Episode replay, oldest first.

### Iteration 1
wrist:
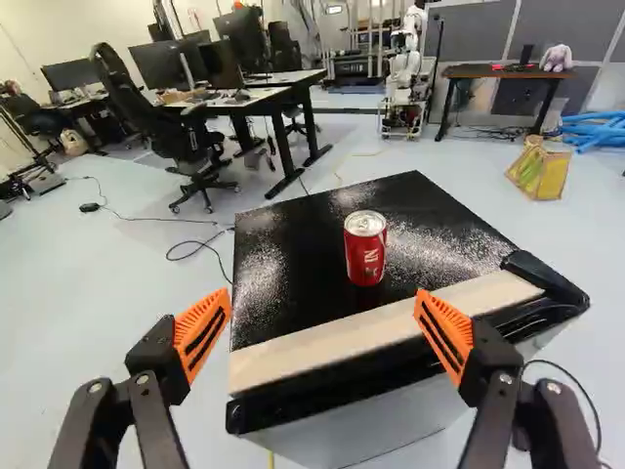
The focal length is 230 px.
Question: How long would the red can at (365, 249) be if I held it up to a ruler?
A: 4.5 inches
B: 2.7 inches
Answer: A


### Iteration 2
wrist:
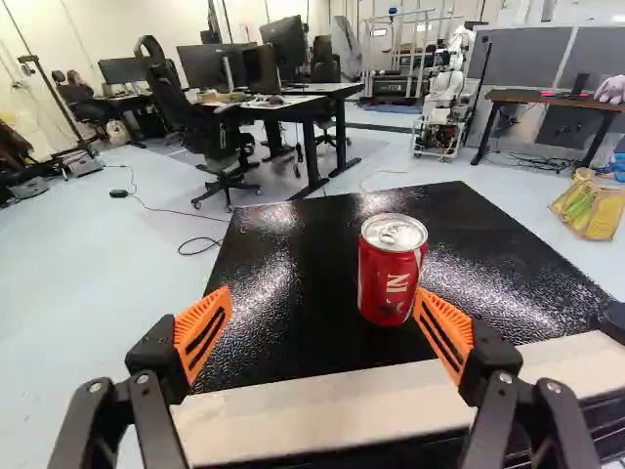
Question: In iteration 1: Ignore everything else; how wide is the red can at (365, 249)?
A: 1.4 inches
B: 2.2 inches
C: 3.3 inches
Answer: B

